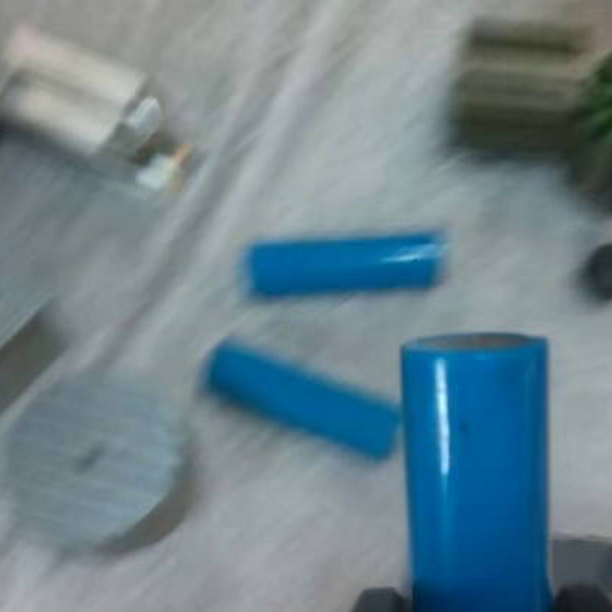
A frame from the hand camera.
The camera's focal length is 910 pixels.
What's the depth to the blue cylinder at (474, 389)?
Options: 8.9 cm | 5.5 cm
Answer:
8.9 cm
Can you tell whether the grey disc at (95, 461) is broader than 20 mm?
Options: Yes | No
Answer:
Yes
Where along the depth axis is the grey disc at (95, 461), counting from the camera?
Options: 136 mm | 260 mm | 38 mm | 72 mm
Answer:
260 mm
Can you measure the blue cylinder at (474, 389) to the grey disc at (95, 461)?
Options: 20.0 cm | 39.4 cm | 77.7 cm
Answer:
20.0 cm
